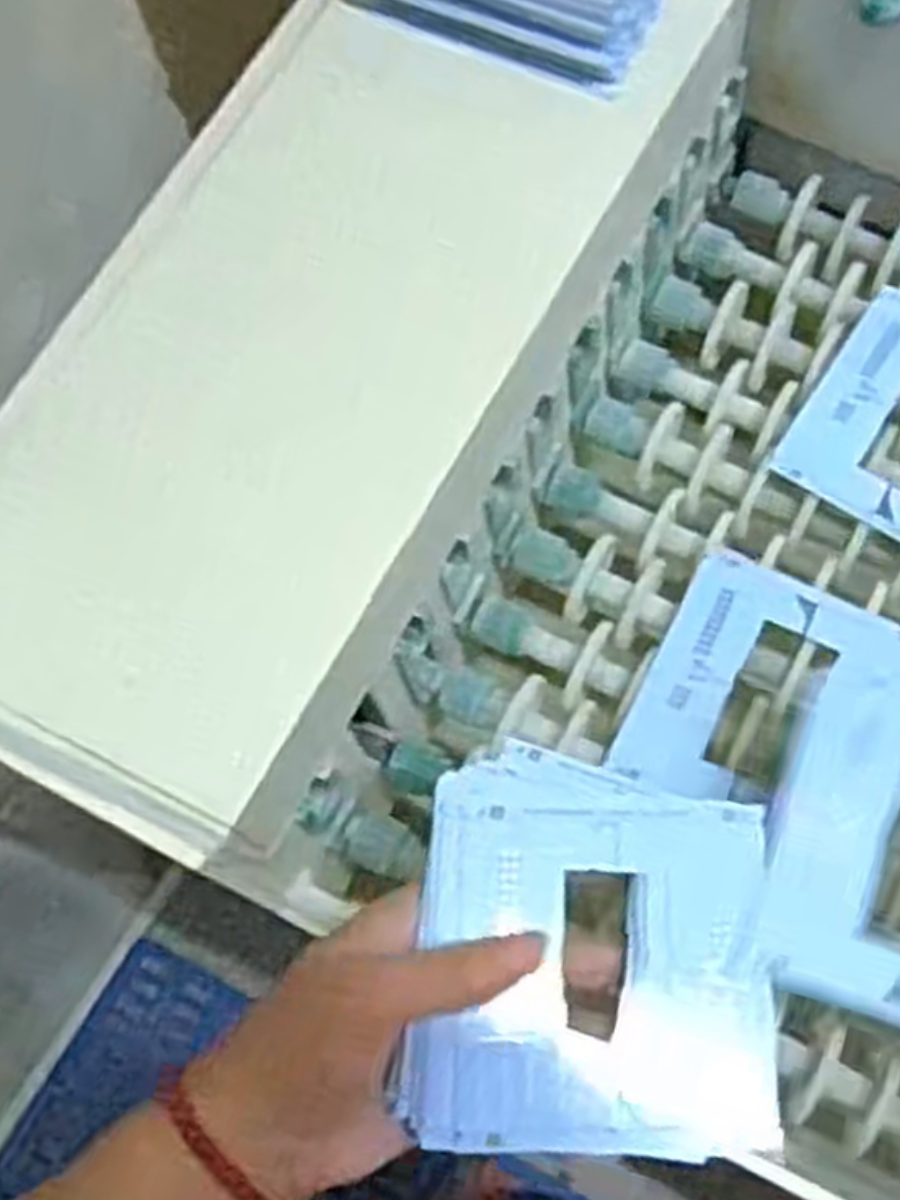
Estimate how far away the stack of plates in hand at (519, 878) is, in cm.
41.3
